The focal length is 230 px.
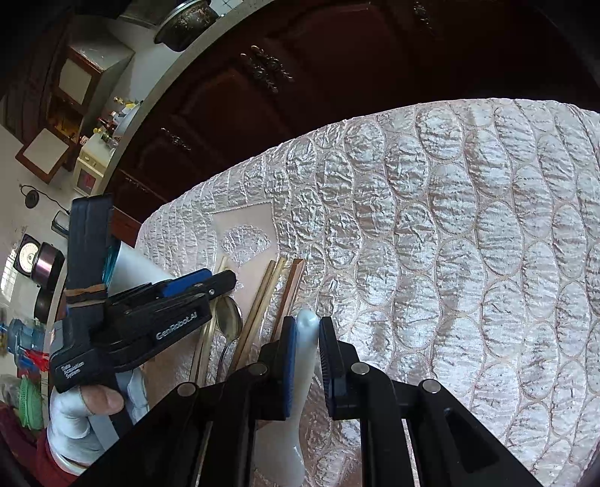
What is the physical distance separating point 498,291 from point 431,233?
0.06m

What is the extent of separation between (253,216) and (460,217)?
0.18 m

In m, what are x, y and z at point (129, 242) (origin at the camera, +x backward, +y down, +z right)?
(-1.088, -0.140, -1.027)

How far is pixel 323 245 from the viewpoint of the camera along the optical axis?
176 millimetres

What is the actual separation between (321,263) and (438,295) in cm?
8.9

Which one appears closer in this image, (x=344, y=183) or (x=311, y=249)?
(x=344, y=183)

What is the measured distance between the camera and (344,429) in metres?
0.12

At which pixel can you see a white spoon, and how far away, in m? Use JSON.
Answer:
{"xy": [306, 360], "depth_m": 0.122}

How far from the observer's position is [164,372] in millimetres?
241

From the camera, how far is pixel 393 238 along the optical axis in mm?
144

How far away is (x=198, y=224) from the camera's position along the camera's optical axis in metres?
0.27

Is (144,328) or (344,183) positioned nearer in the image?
(144,328)

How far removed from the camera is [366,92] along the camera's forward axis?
0.46 m

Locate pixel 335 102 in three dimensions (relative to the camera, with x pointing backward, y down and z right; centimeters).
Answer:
(-50.8, -44.5, 9.0)

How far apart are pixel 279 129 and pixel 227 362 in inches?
25.95

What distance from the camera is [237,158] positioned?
0.73 meters

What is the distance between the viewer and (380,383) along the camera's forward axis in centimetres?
6.8

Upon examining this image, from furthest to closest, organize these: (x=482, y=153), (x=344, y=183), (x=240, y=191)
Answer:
(x=240, y=191)
(x=344, y=183)
(x=482, y=153)
